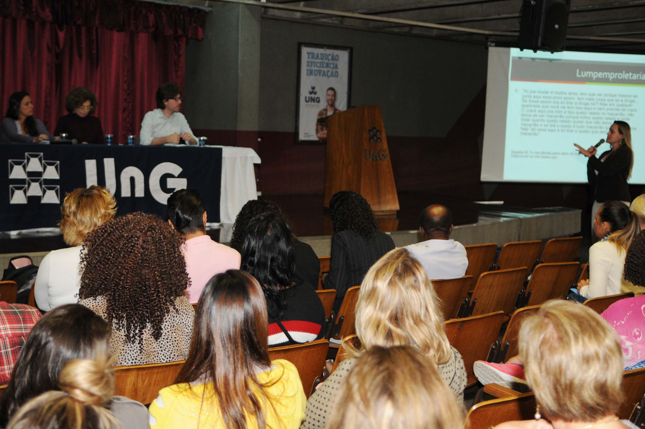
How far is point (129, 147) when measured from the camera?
5870mm

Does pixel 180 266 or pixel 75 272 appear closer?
pixel 180 266

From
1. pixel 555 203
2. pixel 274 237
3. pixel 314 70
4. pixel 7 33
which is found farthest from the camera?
pixel 555 203

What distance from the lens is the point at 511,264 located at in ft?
16.7

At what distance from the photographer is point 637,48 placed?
446 inches

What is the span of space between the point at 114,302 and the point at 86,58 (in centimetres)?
718

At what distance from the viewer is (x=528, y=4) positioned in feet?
21.6

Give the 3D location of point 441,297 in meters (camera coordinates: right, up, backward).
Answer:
(0.63, -0.44, -3.63)

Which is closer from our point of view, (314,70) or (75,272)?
(75,272)

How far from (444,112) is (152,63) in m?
5.18

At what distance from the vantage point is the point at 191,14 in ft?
29.5

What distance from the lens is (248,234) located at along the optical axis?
9.15 feet

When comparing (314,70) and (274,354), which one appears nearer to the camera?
(274,354)

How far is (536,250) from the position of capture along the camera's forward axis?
5208mm

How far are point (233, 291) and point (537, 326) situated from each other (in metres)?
0.75

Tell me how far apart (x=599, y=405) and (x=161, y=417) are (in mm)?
1030

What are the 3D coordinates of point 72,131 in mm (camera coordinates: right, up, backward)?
(-2411, 801, -6451)

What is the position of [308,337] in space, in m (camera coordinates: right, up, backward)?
(-0.06, -0.49, -2.69)

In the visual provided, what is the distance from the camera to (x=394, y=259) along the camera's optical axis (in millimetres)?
2040

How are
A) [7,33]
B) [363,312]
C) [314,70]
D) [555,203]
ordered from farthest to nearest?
[555,203] → [314,70] → [7,33] → [363,312]

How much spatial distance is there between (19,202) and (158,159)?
4.12ft

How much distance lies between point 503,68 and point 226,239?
5.66 metres

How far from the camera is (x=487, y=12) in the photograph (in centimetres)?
936
